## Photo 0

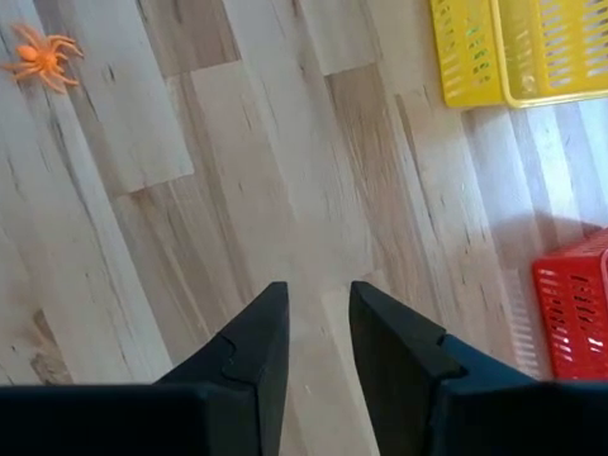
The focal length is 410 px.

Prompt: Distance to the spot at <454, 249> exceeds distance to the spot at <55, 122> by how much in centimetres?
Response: roughly 9.2 cm

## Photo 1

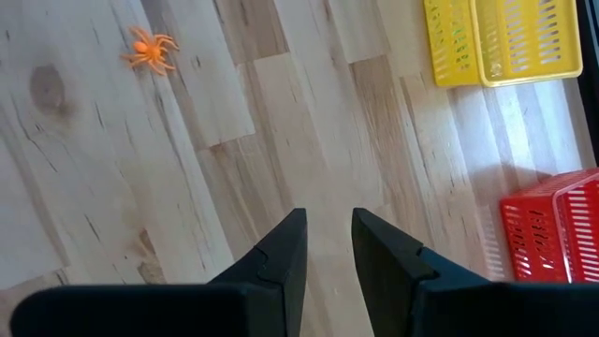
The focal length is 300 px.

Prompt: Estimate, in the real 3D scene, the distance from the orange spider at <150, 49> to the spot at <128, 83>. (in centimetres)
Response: roughly 2.6 cm

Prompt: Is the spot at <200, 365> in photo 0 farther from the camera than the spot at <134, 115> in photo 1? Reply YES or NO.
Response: NO

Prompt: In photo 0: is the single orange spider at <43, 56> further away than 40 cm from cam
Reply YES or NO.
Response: NO

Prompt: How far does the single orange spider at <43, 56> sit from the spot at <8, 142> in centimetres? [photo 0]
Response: roughly 4.2 cm

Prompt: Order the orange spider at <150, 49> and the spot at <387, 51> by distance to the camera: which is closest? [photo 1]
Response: the orange spider at <150, 49>

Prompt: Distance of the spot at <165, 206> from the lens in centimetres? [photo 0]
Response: roughly 20.4 cm

